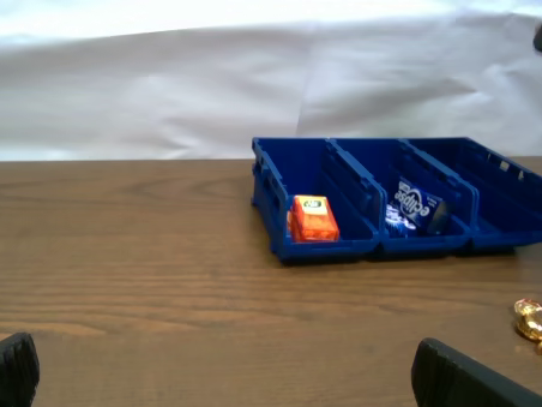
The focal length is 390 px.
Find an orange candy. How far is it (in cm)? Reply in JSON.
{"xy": [312, 222], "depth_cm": 39.0}
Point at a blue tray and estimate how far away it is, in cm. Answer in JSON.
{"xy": [341, 168], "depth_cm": 43.9}
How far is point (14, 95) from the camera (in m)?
0.536
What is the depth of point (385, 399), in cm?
28.0
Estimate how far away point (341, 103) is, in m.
0.579
